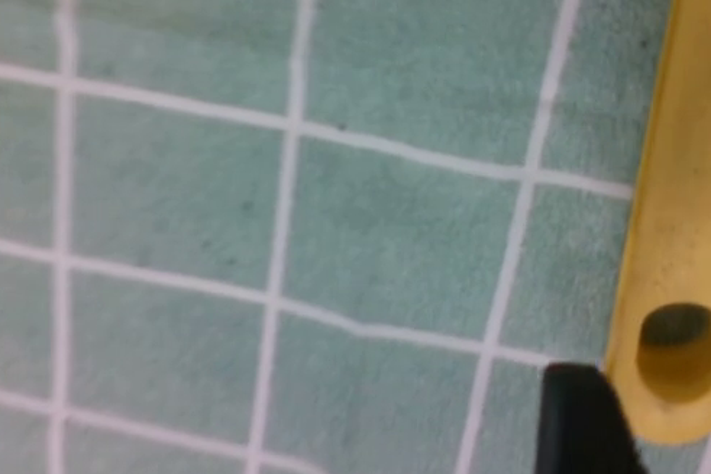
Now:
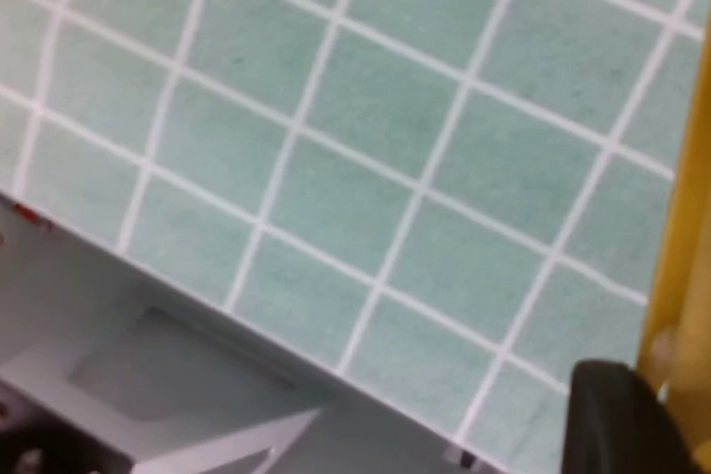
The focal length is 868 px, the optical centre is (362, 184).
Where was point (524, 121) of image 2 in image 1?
[159, 292]
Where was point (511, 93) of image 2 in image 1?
[129, 261]
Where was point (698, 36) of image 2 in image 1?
[334, 139]
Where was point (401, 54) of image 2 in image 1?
out of view
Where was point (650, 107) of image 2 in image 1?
[309, 243]
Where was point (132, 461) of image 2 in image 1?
out of view
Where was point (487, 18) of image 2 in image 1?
[57, 171]
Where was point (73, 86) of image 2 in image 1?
out of view
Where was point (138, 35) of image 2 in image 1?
out of view
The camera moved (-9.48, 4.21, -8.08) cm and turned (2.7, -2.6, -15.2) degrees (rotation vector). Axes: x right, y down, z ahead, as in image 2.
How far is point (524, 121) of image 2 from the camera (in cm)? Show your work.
Match in image 1: (159, 292)
Lens distortion: small
Corrected for the turn = (159, 292) rotated by (-2.7, 2.6, 15.2) degrees = (172, 280)
Parallax in x = 172 - 524 = -352 px
Pixels from centre = 172 - 362 = -190 px
Depth = (focal length * move right - pixels from centre * move ahead) / parallax = (868 * (-9.48) - (-190) * (-8.08)) / (-352) = (-8228.64 - 1535.2) / (-352) = -9763.84 / (-352) = 27.7 cm
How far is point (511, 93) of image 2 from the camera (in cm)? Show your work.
Match in image 1: (129, 261)
Lens distortion: small
Corrected for the turn = (129, 261) rotated by (-2.7, 2.6, 15.2) degrees = (152, 243)
Parallax in x = 152 - 511 = -359 px
Pixels from centre = 152 - 362 = -210 px
Depth = (focal length * move right - pixels from centre * move ahead) / parallax = (868 * (-9.48) - (-210) * (-8.08)) / (-359) = (-8228.64 - 1696.8) / (-359) = -9925.44 / (-359) = 27.6 cm
